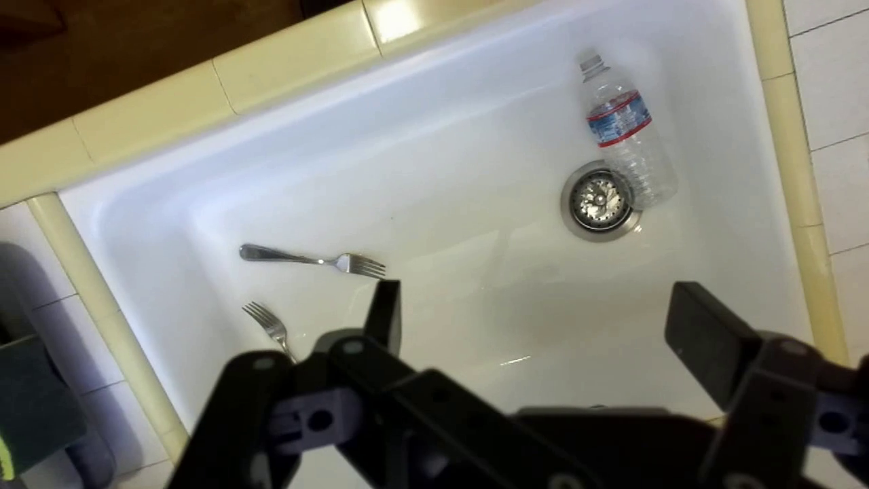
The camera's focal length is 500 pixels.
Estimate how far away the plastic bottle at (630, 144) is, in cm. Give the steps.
Real span ≈ 21.2 cm
Opposite edges: (588, 49), (656, 203)
Span in the image = √((656 − 588)² + (203 − 49)²) = 168 px
Depth = focal length × real span ÷ span in the image = 500 × 21.2 ÷ 168 = 63.1 cm
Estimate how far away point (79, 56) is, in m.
1.454
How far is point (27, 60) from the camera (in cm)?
146.4
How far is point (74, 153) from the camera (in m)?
0.496
